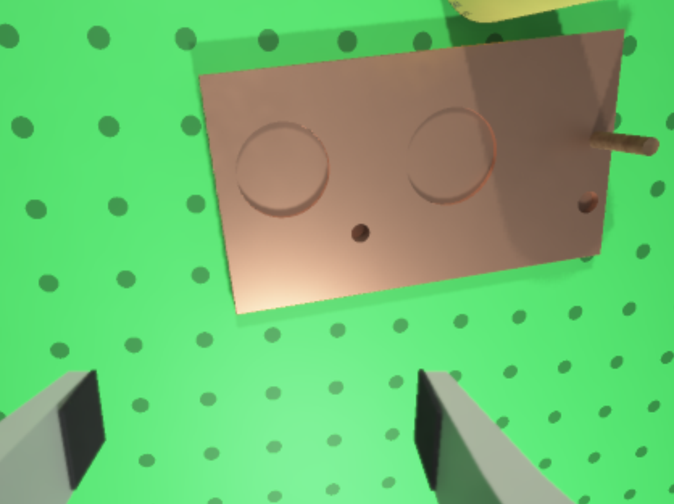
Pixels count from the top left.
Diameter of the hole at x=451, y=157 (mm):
50
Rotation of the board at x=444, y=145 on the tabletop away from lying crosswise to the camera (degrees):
5
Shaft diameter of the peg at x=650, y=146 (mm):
9
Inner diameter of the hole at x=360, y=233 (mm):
10
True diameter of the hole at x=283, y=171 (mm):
47
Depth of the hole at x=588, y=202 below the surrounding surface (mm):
5
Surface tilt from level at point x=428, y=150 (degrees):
0
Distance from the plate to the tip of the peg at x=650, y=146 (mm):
38
